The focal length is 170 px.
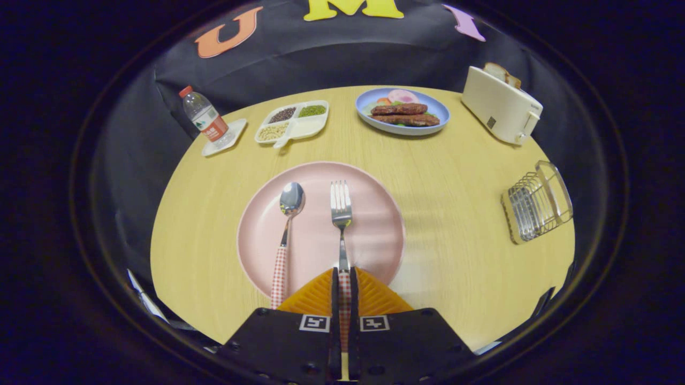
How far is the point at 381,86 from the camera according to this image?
43.0 cm

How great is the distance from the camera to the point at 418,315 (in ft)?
0.185

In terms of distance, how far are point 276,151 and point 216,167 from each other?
0.169 m

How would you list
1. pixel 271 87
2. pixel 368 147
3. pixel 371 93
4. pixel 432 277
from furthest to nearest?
1. pixel 271 87
2. pixel 371 93
3. pixel 368 147
4. pixel 432 277

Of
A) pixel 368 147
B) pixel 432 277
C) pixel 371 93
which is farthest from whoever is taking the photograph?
pixel 371 93

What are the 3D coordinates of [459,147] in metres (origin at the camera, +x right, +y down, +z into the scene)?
(0.212, -0.105, 0.264)

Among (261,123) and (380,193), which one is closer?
(380,193)

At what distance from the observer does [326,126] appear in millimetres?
326

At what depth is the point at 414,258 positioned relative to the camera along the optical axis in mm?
174

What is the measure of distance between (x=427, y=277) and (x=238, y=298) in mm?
246

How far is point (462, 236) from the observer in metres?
0.178

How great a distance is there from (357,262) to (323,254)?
0.132ft

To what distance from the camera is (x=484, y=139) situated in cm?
26.9

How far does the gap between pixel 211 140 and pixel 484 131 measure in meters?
0.667

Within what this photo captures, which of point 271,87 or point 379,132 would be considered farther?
point 271,87

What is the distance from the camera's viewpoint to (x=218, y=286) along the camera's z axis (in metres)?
0.164

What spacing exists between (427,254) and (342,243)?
0.100m

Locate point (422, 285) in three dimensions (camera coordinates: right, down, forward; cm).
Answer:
(8.3, 11.4, 15.3)

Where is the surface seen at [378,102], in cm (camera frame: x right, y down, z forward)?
(7.3, -25.2, 34.4)

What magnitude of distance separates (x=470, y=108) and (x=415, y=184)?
35.8 cm

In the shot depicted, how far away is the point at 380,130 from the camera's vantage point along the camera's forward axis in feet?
0.996

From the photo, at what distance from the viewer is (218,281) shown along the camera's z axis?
170 mm

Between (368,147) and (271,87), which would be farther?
(271,87)
